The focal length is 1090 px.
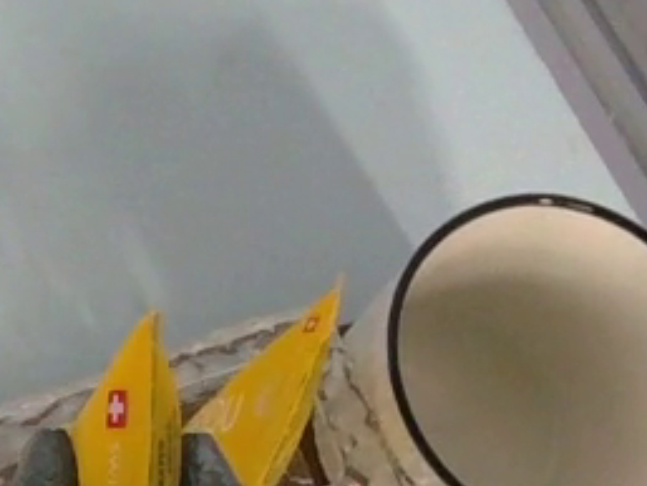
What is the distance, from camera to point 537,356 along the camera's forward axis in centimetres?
31.9

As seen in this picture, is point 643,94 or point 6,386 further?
point 643,94

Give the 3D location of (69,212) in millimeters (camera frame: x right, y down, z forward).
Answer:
(-94, -11, 394)

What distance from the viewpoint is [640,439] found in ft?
0.945

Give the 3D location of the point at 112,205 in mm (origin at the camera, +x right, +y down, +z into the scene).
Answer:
(-79, -14, 399)

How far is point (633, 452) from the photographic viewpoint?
0.286m

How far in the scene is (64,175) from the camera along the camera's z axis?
15.71 inches

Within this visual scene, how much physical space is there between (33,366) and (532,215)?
17.8 centimetres

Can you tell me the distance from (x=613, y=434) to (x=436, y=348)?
0.171 feet

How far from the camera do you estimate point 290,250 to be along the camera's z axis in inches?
16.02

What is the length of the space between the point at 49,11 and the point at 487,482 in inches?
10.04

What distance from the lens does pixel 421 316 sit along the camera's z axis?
30.9cm

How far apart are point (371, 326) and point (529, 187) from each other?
0.578 feet

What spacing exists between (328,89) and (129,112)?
79 mm

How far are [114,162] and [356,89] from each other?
3.96 inches

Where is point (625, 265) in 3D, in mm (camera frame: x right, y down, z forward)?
(77, 7, 301)

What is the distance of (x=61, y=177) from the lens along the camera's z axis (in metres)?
0.398

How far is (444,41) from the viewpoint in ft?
1.495

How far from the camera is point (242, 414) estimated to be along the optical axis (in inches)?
8.91
